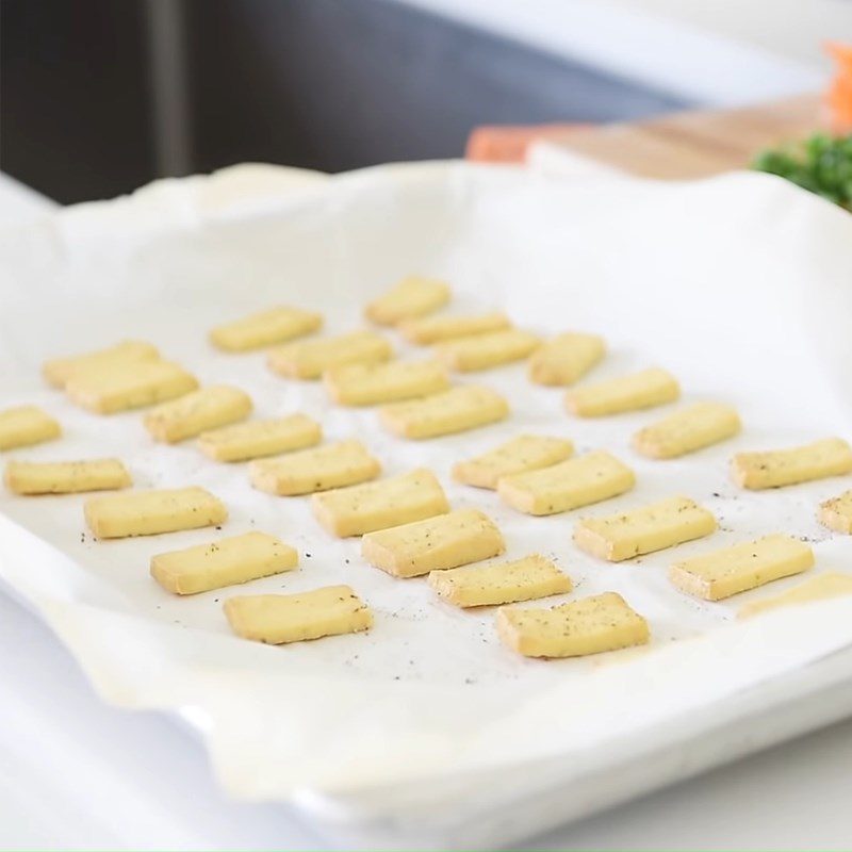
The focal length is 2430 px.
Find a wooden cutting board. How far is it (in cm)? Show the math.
Position in the image: (697, 137)
Opposite edges: (552, 142), (824, 120)
Apparent size = sqrt((824 - 552)^2 + (142 - 120)^2) = 273 px
Real size ≈ 15.4 cm
Distance from the camera = focal length * real size / apparent size = 2430 * 15.4 / 273 = 137.1 cm
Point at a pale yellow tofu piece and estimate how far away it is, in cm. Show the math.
Position in the image: (573, 627)
Opposite edges: (497, 632), (646, 623)
Apparent size = sqrt((646 - 497)^2 + (632 - 623)^2) = 149 px
Real size ≈ 5.4 cm
Distance from the camera = focal length * real size / apparent size = 2430 * 5.4 / 149 = 88.1 cm
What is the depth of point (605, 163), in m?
1.312
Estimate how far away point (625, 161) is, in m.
1.320
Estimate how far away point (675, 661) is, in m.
0.799
